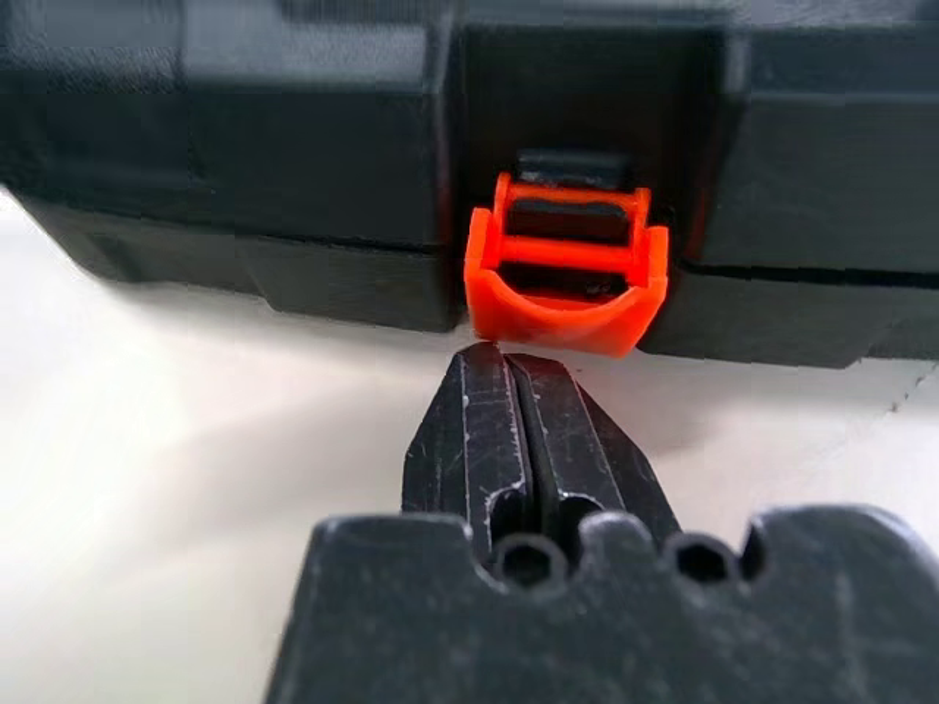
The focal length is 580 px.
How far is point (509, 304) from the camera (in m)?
0.08
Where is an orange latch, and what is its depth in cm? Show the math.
Pixel: (555, 316)
Endpoints: (467, 254), (667, 276)
Size in pixels = sqrt((667 - 467)^2 + (276 - 254)^2) = 201 px
True size ≈ 2.8 cm
Depth = focal length * true size / size in pixels = 580 * 2.8 / 201 = 8.1 cm
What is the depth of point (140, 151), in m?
0.09
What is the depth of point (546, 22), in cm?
7.3
